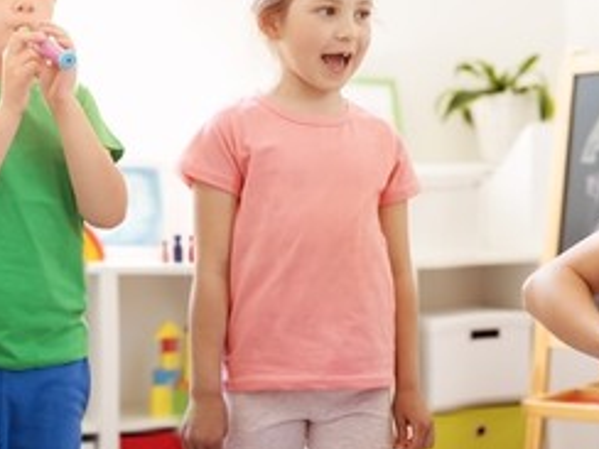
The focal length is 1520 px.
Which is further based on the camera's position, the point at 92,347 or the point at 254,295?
the point at 92,347

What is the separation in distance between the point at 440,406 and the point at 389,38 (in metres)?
0.62

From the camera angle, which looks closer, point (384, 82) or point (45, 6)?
point (45, 6)

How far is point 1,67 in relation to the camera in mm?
1363

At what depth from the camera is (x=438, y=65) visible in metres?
2.61

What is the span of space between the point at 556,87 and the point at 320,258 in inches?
50.8

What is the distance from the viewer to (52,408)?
1369 millimetres

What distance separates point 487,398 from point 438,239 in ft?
0.95

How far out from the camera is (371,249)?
4.72 ft

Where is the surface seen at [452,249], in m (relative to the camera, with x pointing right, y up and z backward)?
(0.26, -0.04, -2.61)

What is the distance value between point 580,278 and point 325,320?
0.23 meters

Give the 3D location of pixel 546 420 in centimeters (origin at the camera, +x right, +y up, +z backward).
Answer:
(38, -30, -240)

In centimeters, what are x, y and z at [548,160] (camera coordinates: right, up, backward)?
(41, 11, -255)

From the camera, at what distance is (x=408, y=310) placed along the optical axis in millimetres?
1473

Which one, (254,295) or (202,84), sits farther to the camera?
(202,84)

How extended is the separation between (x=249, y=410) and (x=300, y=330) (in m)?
0.09

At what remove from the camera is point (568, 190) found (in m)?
2.31

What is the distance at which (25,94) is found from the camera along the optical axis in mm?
1307

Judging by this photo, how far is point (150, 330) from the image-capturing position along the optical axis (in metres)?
2.59

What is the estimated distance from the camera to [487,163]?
105 inches

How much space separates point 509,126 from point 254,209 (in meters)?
1.31
